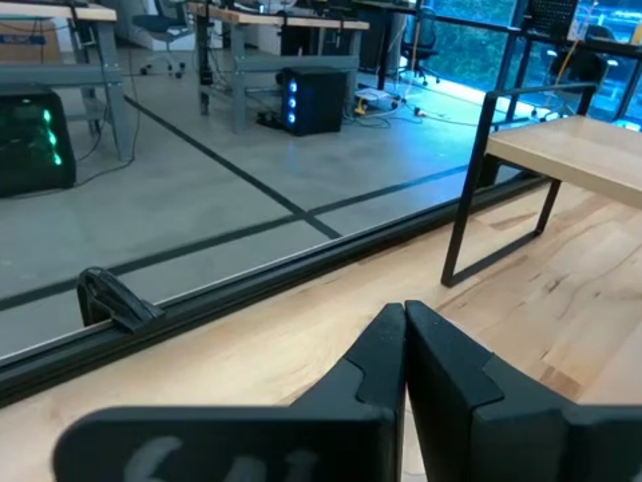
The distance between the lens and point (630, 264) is 47.9cm.
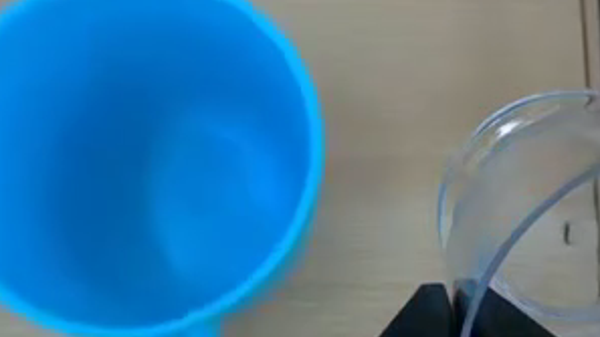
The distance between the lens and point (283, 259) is 16.1cm.
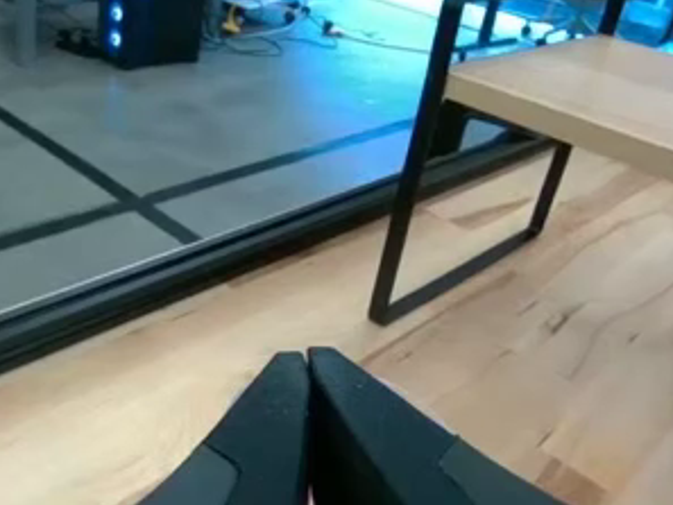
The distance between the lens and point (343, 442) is 8.2cm.
